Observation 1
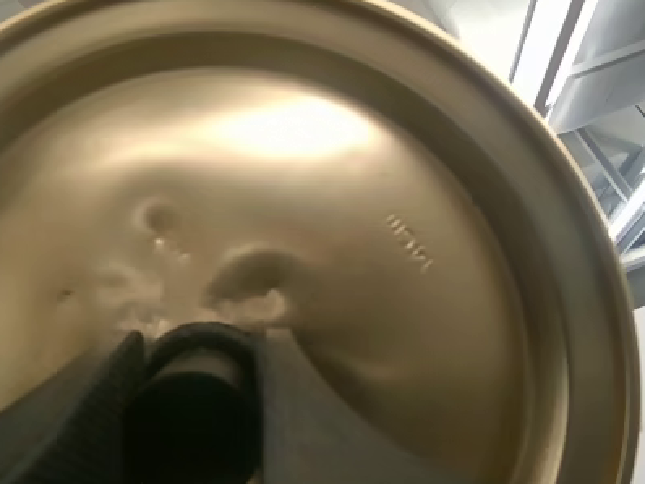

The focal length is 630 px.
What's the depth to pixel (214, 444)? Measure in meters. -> The depth of pixel (214, 444) is 0.11 m.
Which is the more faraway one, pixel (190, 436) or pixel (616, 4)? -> Between pixel (190, 436) and pixel (616, 4), the more distant from the lens is pixel (616, 4).
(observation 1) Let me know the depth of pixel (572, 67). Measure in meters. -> The depth at pixel (572, 67) is 2.44 m.
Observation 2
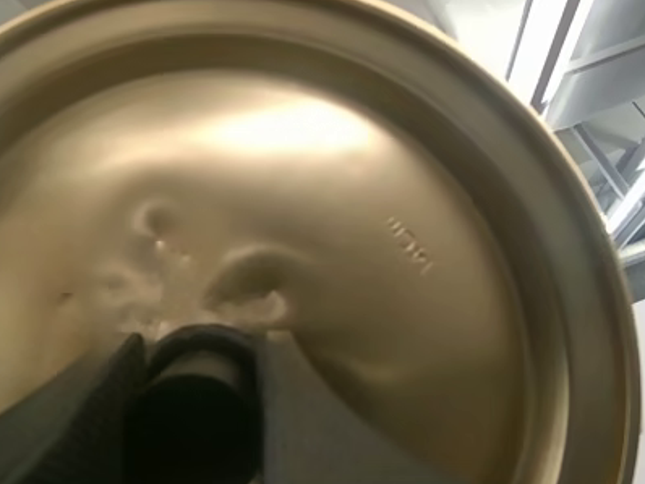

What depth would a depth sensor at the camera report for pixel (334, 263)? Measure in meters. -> From the viewpoint of this photo, pixel (334, 263) is 0.15 m away.
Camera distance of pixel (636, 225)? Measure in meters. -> The distance from the camera to pixel (636, 225) is 4.74 m.
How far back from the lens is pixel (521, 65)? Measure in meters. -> The distance from the camera to pixel (521, 65) comes out to 2.23 m.
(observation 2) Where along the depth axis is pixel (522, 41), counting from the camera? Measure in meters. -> Relative to the camera, pixel (522, 41) sits at a depth of 2.11 m.
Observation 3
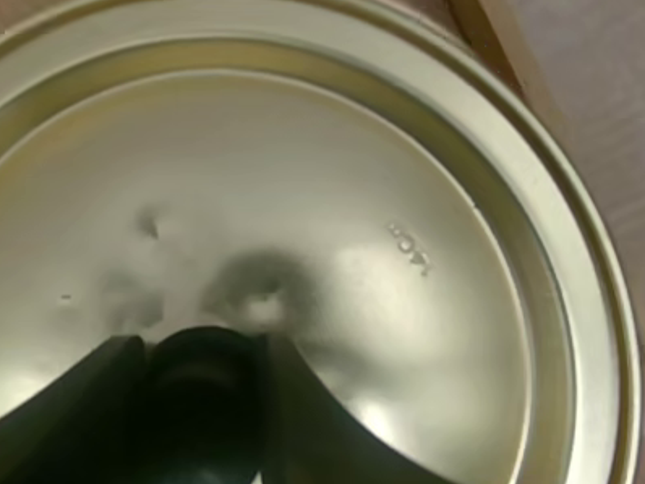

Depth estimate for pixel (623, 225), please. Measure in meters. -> The z-distance from the camera to pixel (623, 225) is 0.24 m.
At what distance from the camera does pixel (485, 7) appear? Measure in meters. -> The camera sees pixel (485, 7) at a depth of 0.21 m.
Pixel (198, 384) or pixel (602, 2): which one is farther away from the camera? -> In this photo, of pixel (198, 384) and pixel (602, 2), the more distant one is pixel (602, 2).
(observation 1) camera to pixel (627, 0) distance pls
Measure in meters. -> Pixel (627, 0) appears at a camera distance of 2.16 m.
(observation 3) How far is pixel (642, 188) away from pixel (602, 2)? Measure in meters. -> A straight line from pixel (642, 188) to pixel (602, 2) would be 0.07 m long.
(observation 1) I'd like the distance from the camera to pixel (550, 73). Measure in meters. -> In camera coordinates, pixel (550, 73) has a depth of 2.27 m.
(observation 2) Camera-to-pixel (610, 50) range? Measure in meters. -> Relative to the camera, pixel (610, 50) sits at a depth of 2.45 m.
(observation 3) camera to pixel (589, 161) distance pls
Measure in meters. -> From the lens, pixel (589, 161) is about 0.24 m away.
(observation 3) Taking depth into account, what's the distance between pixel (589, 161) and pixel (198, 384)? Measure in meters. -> As the crow flies, pixel (589, 161) to pixel (198, 384) is 0.18 m.
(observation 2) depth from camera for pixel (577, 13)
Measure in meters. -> Pixel (577, 13) sits 1.99 m from the camera.
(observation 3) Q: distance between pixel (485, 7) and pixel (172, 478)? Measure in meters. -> The segment joining pixel (485, 7) and pixel (172, 478) has a length of 0.17 m.
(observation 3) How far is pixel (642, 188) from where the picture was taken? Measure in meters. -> From where the picture was taken, pixel (642, 188) is about 0.24 m away.
